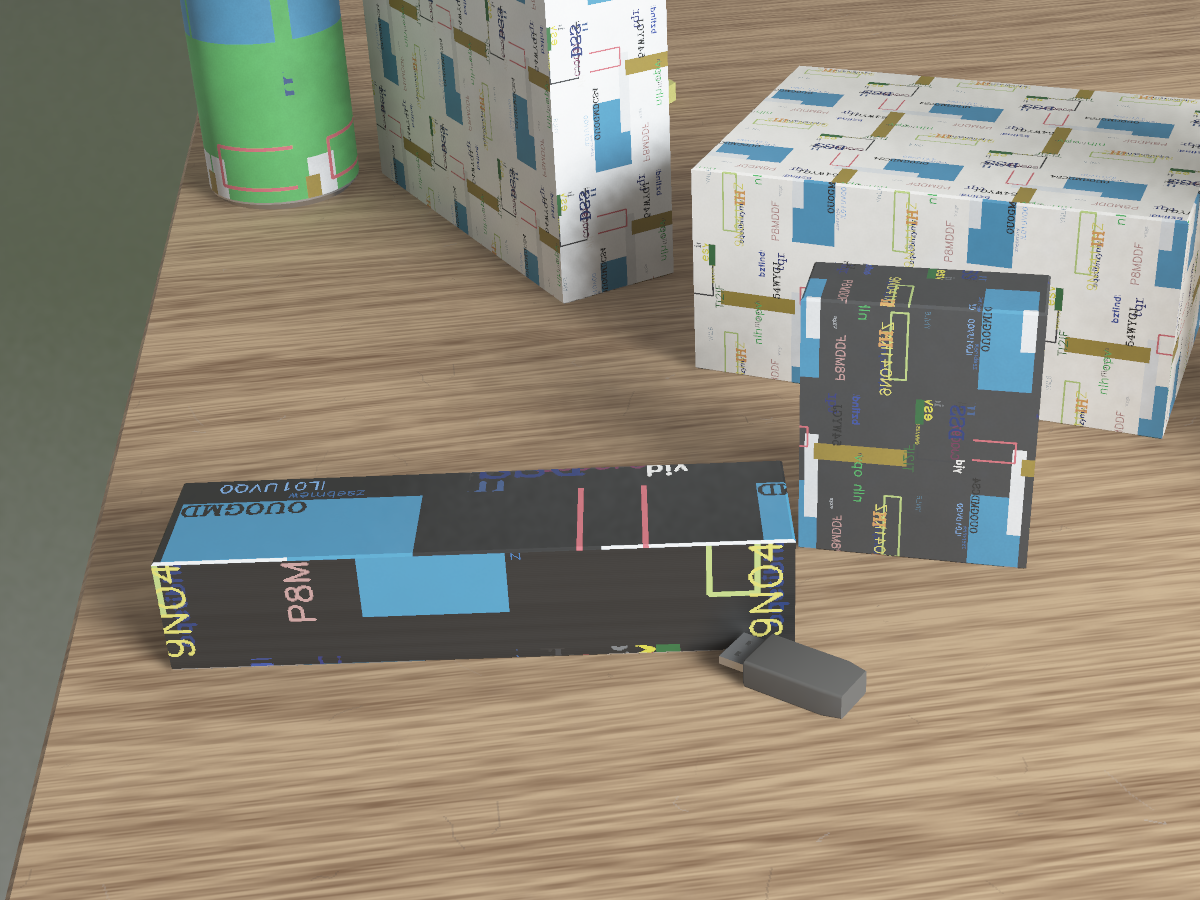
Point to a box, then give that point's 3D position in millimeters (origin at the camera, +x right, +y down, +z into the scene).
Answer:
(963, 207), at (127, -85, 628)

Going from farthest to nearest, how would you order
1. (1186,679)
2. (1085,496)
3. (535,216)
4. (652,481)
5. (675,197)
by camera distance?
(675,197), (535,216), (1085,496), (652,481), (1186,679)

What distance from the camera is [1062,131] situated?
0.678m

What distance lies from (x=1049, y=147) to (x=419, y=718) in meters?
0.323

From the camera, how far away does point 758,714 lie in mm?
514

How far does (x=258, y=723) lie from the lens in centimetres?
52.1

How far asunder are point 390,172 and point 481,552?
41.5cm

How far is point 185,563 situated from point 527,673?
0.106 m

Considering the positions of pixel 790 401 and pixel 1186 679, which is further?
pixel 790 401

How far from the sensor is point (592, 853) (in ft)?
1.532

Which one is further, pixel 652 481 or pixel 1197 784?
pixel 652 481

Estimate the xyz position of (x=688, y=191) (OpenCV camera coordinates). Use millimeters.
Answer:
(43, -125, 868)

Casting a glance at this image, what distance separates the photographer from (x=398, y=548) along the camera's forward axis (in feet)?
1.730

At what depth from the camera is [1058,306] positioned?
2.070 ft

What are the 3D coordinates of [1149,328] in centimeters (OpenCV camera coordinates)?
(19.0, -4.2, 62.1)

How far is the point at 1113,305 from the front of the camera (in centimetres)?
62.2

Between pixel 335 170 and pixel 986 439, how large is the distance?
427 mm

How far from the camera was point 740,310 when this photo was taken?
2.243 ft
